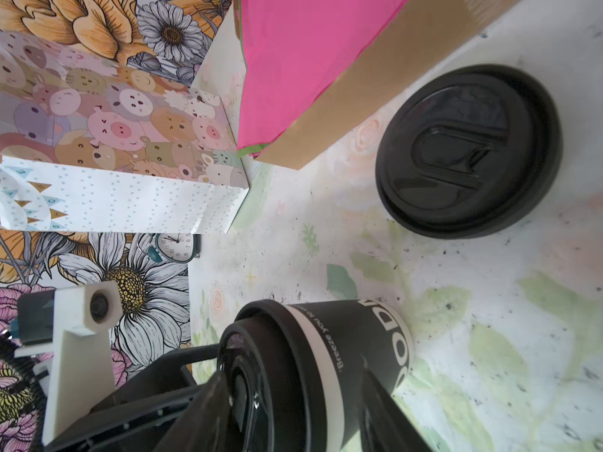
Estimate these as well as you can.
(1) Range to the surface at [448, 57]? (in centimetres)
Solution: ~17.6 centimetres.
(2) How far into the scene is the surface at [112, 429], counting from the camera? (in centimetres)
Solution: ~12.1 centimetres.
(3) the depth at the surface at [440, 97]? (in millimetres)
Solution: ~143 millimetres.
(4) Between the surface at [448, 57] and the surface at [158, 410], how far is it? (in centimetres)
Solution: ~26.3 centimetres.
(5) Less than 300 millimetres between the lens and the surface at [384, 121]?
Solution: Yes.
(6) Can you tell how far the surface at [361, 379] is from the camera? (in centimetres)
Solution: ~8.3 centimetres.
